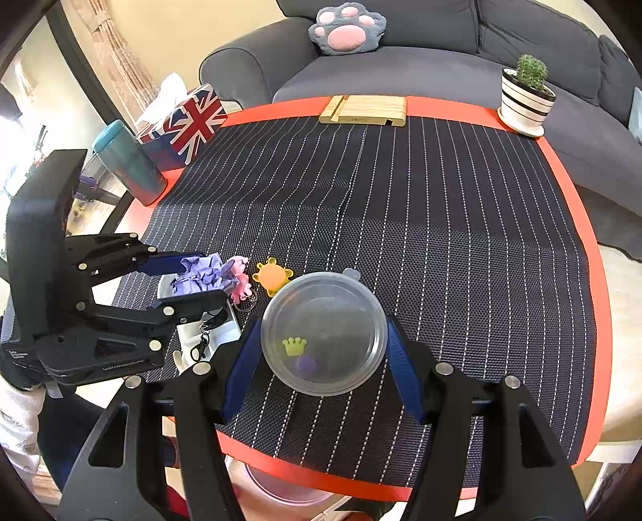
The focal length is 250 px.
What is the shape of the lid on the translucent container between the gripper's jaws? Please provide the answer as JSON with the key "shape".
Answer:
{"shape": "round"}
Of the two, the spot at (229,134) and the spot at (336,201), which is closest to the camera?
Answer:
the spot at (336,201)
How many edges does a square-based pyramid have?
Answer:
Eight edges
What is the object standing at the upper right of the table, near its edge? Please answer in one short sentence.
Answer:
It is a small cactus in a striped pot.
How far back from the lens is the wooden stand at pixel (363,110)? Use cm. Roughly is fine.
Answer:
about 31 centimeters
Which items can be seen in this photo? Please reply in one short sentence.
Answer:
The photo shows a sofa, a paw-shaped cushion, a potted cactus, a tissue box, a teal tumbler, a wooden object, hair accessories and a round translucent container on a table with a dark striped mat, along with black gripper parts.
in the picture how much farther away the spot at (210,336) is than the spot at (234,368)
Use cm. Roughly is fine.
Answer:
about 11 centimeters
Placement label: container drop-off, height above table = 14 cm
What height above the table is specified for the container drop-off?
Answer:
14 cm
